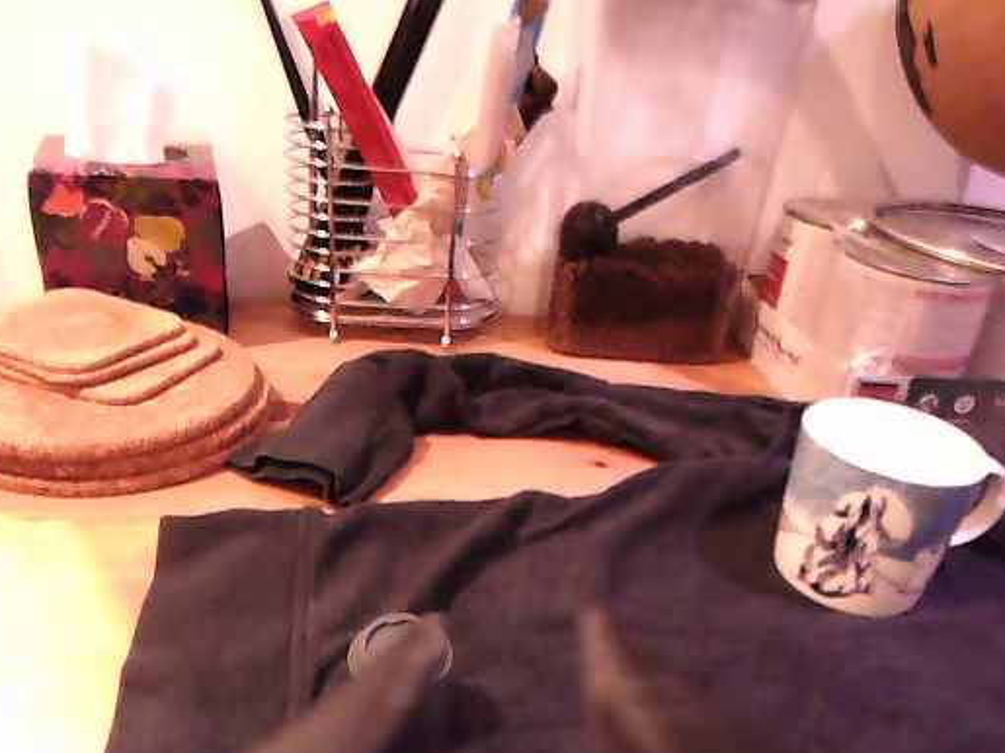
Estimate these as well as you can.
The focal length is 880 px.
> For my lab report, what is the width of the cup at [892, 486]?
0.105 m
